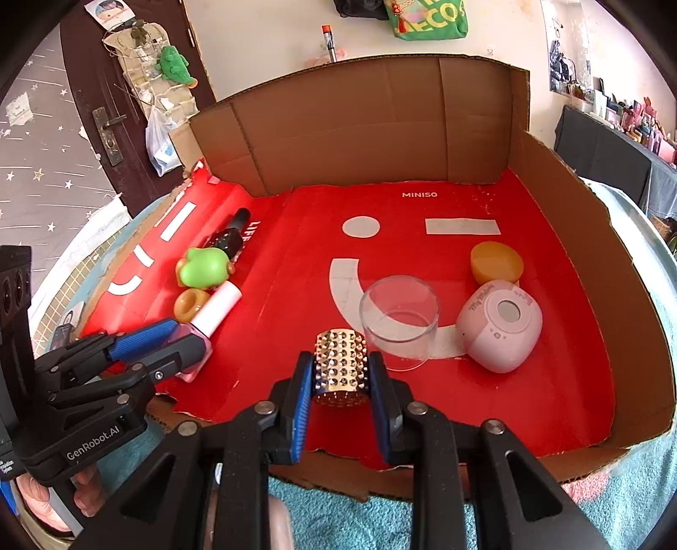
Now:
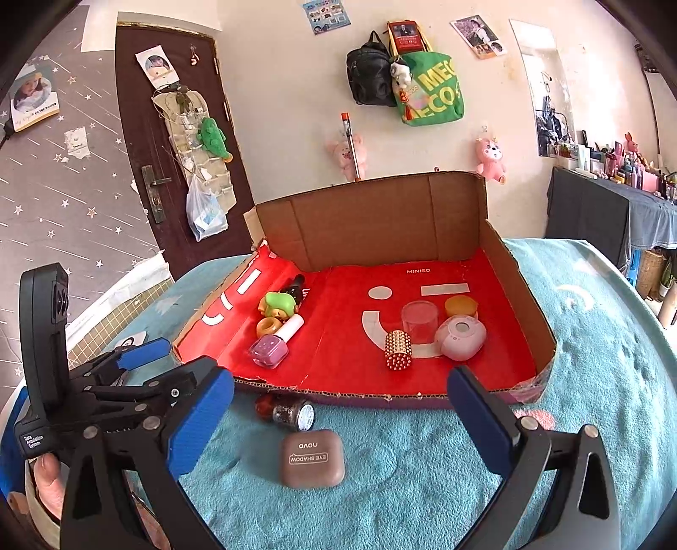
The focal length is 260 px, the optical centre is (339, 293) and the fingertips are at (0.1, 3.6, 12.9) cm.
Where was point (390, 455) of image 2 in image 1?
[366, 540]
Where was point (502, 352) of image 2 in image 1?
[561, 356]
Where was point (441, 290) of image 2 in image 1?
[456, 227]
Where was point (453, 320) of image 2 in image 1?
[492, 294]
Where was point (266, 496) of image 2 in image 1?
out of view
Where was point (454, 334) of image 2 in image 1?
[496, 326]
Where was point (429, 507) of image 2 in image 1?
out of view
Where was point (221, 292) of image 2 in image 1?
[134, 245]
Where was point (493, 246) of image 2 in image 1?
[546, 171]
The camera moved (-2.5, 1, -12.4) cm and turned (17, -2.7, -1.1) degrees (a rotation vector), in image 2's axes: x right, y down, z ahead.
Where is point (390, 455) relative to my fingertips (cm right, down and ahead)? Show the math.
Same point in image 1: (366, 540)
Lens distortion: too large to triangulate
Estimated depth ≈ 16.6 cm
Right of the camera ≈ 3.8 cm
Down from the camera ≈ 12.2 cm
Offset = (right, down, depth) − fingertips = (3.8, 12.2, 16.6) − (0.1, 3.6, 12.9) = (3.7, 8.6, 3.7) cm
Would the fingertips close on that exact spot? no
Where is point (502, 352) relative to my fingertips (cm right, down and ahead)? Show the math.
Same point in image 1: (561, 356)
Lens distortion: too large to triangulate
Estimated depth ≈ 20.5 cm
Right of the camera ≈ 15.3 cm
Down from the camera ≈ 5.5 cm
Offset = (right, down, depth) − fingertips = (15.3, 5.5, 20.5) − (0.1, 3.6, 12.9) = (15.2, 1.9, 7.6) cm
Would the fingertips close on that exact spot? no
